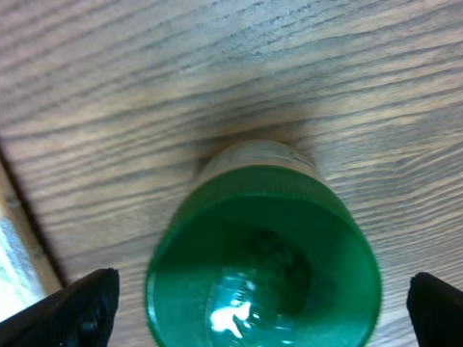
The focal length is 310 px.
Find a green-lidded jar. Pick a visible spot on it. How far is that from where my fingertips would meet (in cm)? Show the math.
Where the fingertips would meet: at (264, 287), depth ≈ 9.5 cm
Green-lidded jar: at (262, 280), depth ≈ 7.8 cm
Ahead = object depth - fingertip depth = 7.8 - 9.5 = -1.7 cm
Right of the fingertips ≈ 0.0 cm
Down from the fingertips ≈ -0.8 cm
Distance = √(ahead² + right² + down²) = √((-1.7)² + 0.0² + (-0.8)²) = 1.9 cm
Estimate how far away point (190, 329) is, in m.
0.080
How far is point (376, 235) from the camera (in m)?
0.173
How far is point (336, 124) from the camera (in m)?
0.158
